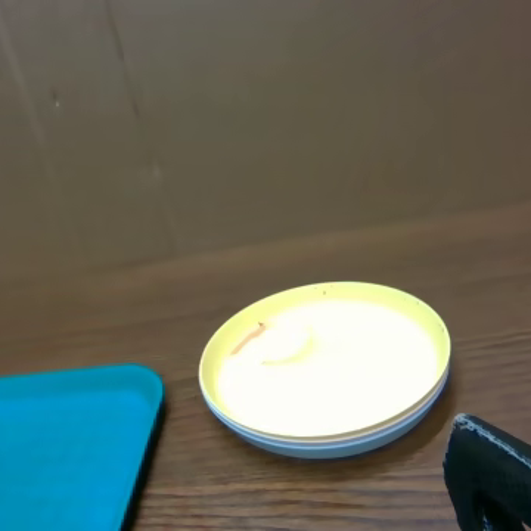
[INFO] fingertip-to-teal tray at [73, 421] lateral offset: 11.6 cm to the left
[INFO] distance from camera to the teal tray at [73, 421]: 38.9 cm
